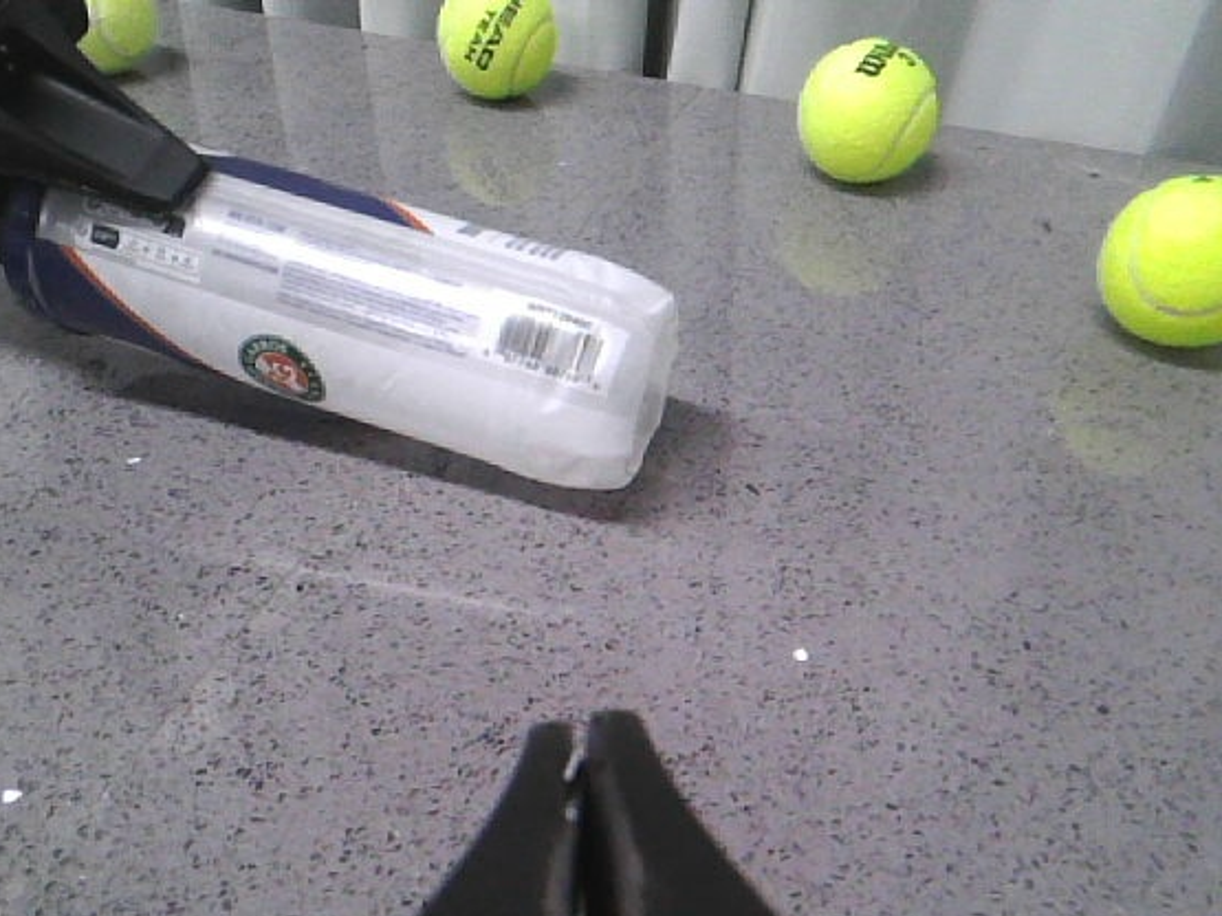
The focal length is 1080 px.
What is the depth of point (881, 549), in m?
0.346
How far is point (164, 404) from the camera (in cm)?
39.3
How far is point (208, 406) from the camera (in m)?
0.393
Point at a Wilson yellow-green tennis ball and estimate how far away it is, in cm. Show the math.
Pixel: (1194, 254)
Edges: (1184, 176), (1205, 344)
Size in pixels = √((1205 − 1184)² + (344 − 176)²) = 169 px
Actual size ≈ 6.4 cm
Depth = focal length × actual size ÷ size in pixels = 1080 × 6.4 ÷ 169 = 40.9 cm
